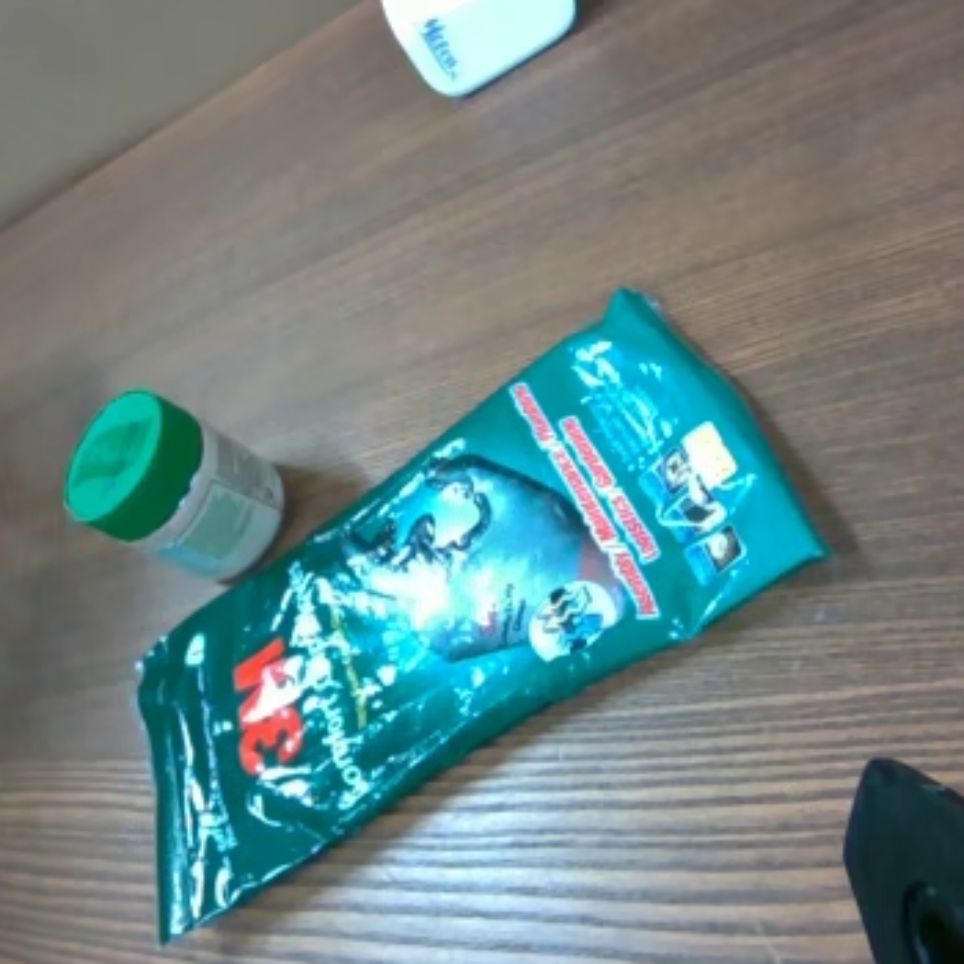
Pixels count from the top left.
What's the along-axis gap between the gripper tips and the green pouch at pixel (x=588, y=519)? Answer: 21.4cm.
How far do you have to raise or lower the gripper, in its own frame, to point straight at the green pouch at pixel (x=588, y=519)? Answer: 7.7cm down.
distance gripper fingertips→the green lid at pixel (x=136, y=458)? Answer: 31.3cm.
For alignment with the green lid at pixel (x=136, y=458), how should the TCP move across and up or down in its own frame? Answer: 12.2cm left, then 8.1cm down.
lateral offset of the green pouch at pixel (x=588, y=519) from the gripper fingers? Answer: 6.0cm right.
